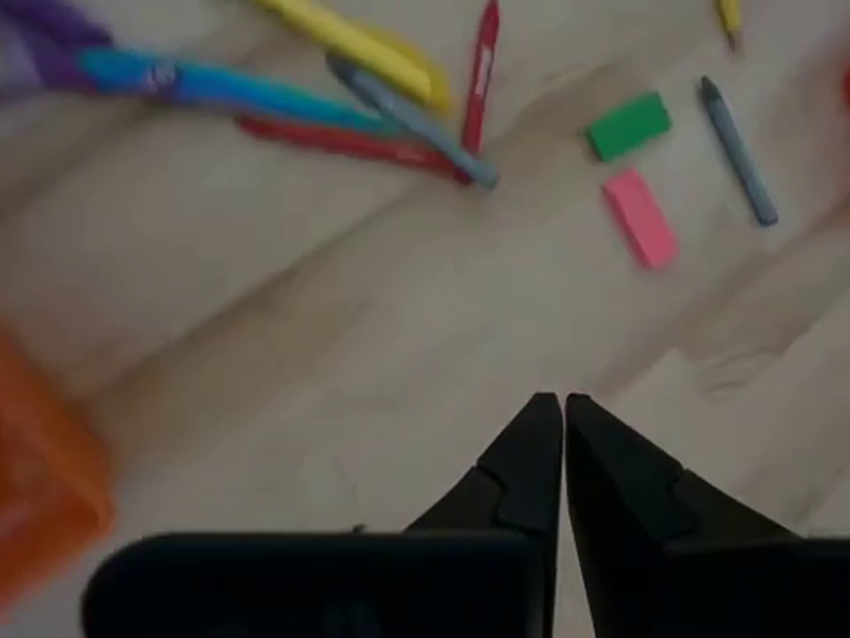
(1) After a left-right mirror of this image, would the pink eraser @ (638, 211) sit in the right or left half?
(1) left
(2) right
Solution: 1
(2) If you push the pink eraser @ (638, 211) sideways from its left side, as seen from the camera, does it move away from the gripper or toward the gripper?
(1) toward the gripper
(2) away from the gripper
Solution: 2
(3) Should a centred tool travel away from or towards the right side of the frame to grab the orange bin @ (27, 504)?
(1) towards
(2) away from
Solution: 2
